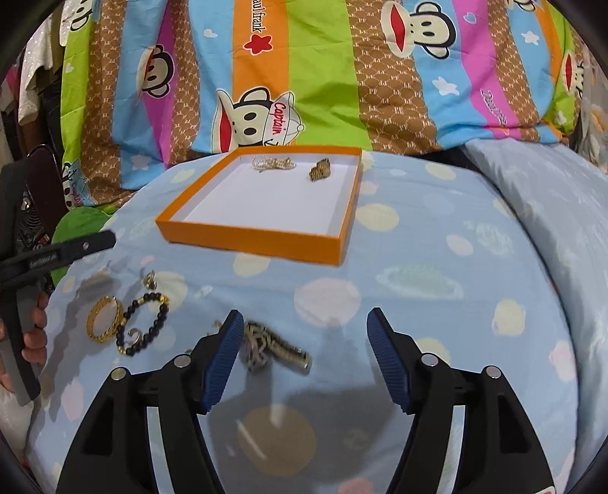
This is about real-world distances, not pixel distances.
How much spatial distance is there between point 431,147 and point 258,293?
1.289 feet

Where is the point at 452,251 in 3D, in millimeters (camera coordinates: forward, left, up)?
(191, -139, 4)

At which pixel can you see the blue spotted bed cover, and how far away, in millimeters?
[418,243], 204 millimeters

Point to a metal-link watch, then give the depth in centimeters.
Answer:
(274, 348), 14.3 centimeters

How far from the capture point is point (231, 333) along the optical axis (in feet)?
0.311

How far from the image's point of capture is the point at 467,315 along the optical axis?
0.145 metres

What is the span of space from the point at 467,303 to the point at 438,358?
114mm

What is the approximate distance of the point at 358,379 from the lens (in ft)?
0.425

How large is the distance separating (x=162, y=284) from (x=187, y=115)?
1.754ft

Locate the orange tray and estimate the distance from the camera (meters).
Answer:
(251, 238), 0.200 meters

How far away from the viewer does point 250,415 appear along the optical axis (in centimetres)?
11.9

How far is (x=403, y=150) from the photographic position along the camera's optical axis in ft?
1.308

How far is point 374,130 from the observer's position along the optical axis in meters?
0.414

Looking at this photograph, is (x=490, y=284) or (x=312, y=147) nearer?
(x=490, y=284)

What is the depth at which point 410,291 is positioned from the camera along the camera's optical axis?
0.169 metres

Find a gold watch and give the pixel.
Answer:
[319, 170]

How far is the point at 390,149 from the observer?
1.339ft

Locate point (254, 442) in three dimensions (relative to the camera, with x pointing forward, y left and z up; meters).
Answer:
(0.106, 0.030, -0.112)

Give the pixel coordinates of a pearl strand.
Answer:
[274,163]

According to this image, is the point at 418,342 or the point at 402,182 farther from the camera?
the point at 402,182

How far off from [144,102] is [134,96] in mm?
71

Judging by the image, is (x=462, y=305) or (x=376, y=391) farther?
(x=462, y=305)
